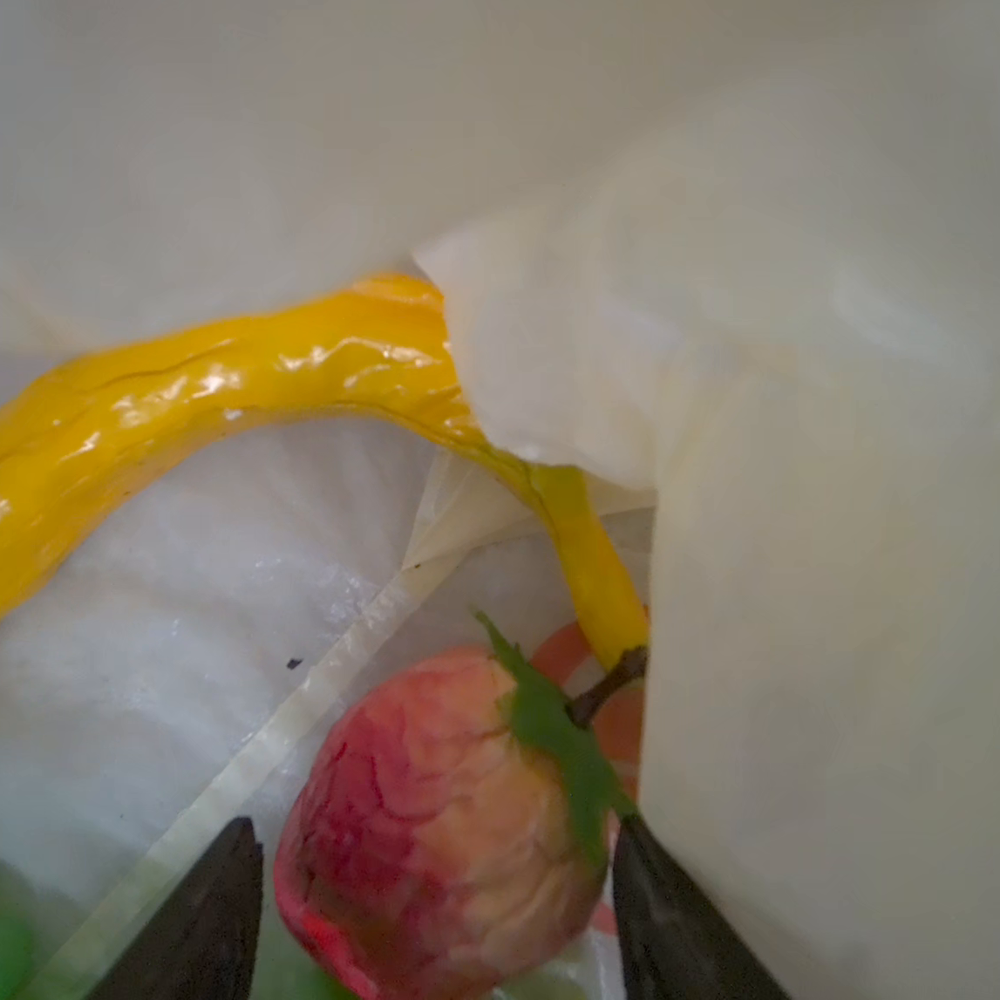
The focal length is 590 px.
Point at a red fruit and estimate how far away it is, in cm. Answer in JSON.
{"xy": [437, 874], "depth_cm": 9.0}
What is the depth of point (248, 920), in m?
0.09
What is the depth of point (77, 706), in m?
0.15
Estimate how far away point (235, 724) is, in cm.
14.2
